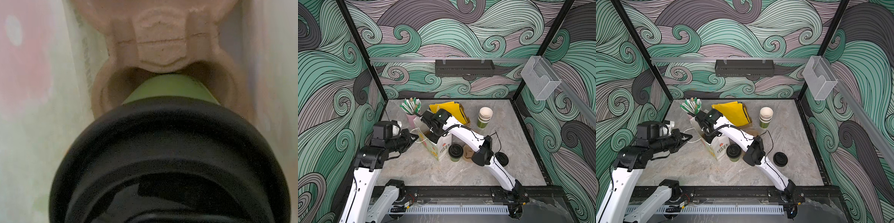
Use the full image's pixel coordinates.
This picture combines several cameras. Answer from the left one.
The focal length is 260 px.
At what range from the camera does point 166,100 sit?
0.287ft

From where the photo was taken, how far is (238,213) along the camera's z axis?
0.08m

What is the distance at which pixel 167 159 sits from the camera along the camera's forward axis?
0.08 metres

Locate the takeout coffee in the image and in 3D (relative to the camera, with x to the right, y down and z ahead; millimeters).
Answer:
(168, 154), at (6, 12, 79)

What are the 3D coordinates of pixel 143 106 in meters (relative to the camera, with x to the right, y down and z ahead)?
(-0.001, -0.002, 0.087)

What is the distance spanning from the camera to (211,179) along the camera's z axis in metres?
0.08

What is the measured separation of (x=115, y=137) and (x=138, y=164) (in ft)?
0.05

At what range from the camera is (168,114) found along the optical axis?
3.40 inches

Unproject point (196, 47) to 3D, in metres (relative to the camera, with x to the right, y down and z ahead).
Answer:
(0.030, -0.038, 0.158)

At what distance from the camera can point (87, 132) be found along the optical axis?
8.9 cm

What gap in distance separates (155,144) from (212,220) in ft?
0.09

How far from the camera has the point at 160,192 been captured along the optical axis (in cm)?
8.3

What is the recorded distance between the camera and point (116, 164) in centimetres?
8.1
